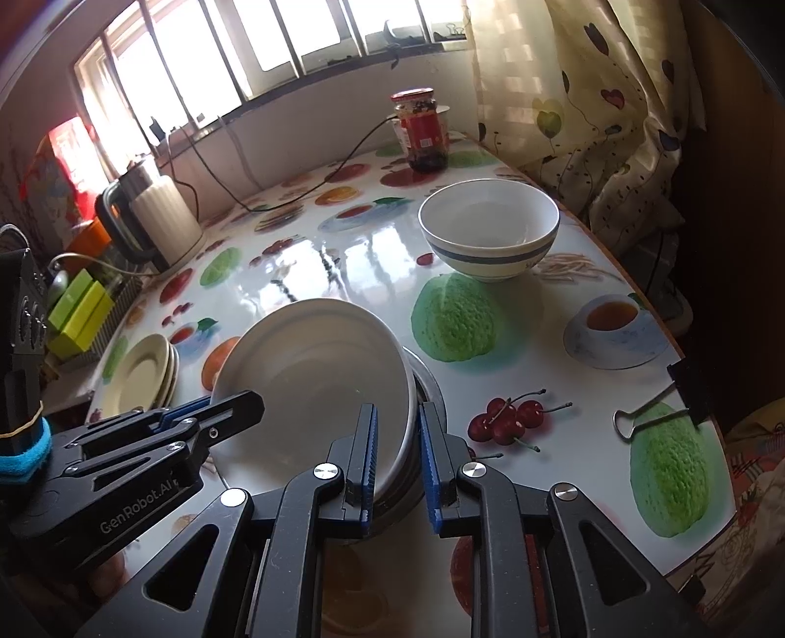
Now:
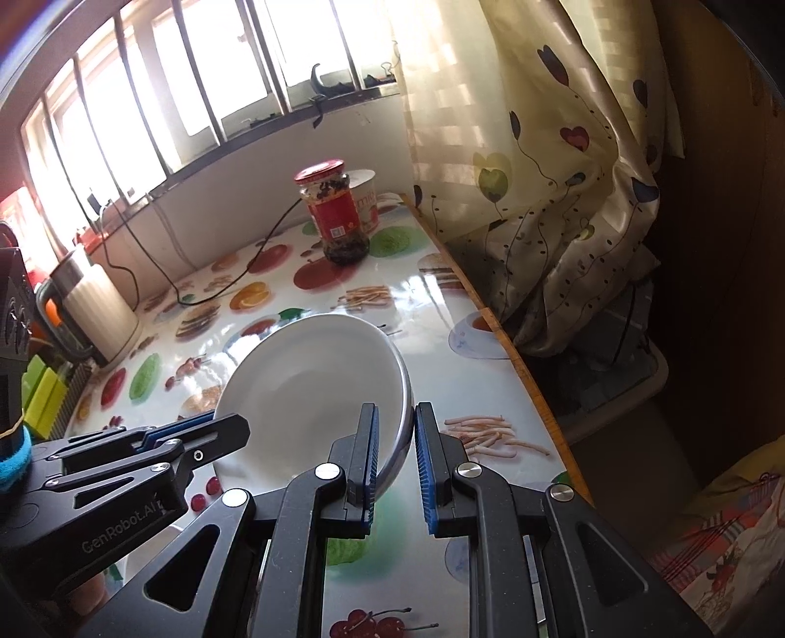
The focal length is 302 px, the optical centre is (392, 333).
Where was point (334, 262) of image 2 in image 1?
[417, 171]
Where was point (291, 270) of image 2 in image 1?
[376, 176]
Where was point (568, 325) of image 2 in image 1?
[609, 246]
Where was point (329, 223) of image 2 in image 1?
[420, 134]
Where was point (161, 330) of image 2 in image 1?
[233, 232]
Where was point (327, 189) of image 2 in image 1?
[422, 107]
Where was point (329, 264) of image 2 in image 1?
[412, 173]
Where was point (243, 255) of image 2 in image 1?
[317, 174]
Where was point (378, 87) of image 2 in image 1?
[445, 43]
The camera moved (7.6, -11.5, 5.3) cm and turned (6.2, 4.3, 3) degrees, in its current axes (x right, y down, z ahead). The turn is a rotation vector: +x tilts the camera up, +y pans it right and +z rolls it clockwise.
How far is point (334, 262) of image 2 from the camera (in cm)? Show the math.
Match in image 1: (417, 171)
Lens distortion: too large to triangulate
Depth by eye ~ 40.3 cm
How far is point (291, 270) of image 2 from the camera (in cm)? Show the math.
Match in image 1: (376, 176)
Lens distortion: too large to triangulate
Depth by eye ~ 43.3 cm
